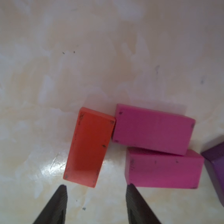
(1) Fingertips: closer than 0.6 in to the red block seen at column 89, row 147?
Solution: no
